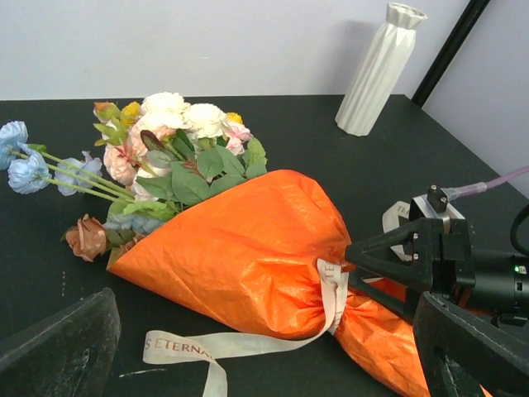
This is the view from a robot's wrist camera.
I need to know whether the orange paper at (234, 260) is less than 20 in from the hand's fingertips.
Yes
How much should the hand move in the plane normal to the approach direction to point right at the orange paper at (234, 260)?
1.3 in left / 4.5 in down
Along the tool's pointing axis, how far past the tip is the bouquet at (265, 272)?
7.4 in
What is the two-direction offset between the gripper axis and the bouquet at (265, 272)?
0.2 in left / 5.1 in down
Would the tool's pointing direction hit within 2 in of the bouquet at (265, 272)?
No
